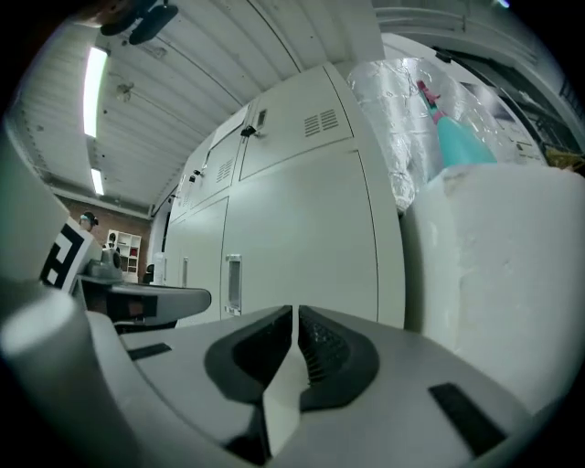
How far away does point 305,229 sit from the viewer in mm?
187

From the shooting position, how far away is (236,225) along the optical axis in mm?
259

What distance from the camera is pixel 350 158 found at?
6.89 inches

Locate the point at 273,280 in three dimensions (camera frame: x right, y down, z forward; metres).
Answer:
(-0.031, 0.064, 0.195)

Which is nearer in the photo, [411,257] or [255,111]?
[411,257]

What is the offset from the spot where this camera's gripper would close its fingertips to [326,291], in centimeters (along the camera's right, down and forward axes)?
(4.5, 1.4, 5.2)

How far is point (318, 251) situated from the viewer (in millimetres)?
173

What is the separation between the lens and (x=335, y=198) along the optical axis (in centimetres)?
17.6

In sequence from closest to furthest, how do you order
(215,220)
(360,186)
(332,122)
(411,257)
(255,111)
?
1. (411,257)
2. (360,186)
3. (332,122)
4. (215,220)
5. (255,111)

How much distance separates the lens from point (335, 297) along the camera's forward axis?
15.2cm

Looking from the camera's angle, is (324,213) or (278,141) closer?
(324,213)

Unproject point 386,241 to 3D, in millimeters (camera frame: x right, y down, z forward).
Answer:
(102, 6, 139)

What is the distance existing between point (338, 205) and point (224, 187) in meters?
0.284

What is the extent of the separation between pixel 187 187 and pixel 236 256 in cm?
48.3

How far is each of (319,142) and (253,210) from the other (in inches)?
6.53

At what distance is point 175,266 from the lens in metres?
0.399

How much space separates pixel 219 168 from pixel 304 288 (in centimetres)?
39.6

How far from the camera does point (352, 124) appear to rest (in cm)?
18.2

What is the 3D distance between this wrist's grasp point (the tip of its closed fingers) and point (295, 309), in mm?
78

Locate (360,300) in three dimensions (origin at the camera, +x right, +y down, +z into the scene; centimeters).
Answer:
(7.4, 7.3, 14.0)

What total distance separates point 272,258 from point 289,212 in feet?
0.239

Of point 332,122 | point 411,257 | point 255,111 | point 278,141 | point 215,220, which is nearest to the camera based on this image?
point 411,257

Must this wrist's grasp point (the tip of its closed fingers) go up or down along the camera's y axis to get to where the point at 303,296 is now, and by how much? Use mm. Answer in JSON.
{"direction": "down", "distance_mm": 25}

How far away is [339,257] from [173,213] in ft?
2.444

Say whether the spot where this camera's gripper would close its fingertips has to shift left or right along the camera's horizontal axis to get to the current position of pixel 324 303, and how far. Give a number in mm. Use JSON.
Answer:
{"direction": "right", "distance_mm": 43}

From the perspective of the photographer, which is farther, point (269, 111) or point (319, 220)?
point (269, 111)

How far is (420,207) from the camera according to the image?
0.445 feet
